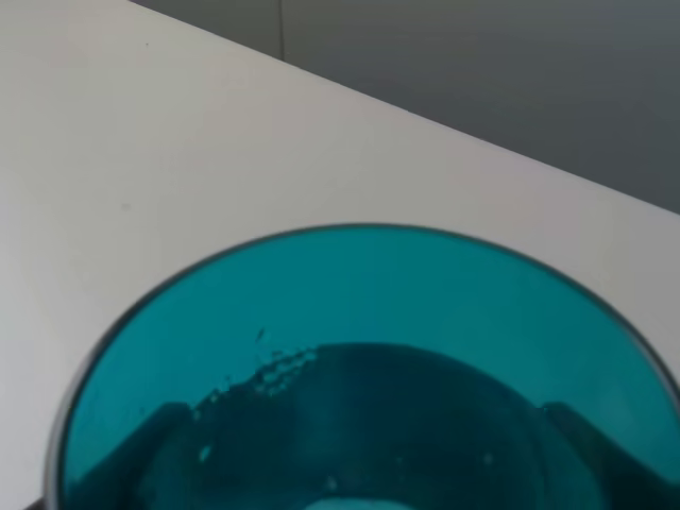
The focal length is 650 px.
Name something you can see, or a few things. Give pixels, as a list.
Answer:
- cup [361, 361]

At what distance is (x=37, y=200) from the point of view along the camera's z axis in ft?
1.038
